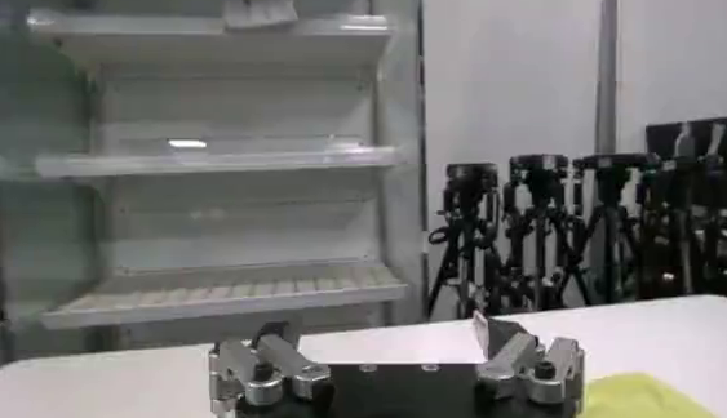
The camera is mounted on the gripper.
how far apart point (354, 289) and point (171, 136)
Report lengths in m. About 0.82 m.
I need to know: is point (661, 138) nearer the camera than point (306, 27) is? No
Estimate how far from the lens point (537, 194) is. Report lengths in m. Its depth is about 1.41 m.
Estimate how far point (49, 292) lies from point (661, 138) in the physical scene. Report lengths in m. It comes to 2.31 m.
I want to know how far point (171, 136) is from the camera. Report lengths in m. Estimated at 1.42 m.
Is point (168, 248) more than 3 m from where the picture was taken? No
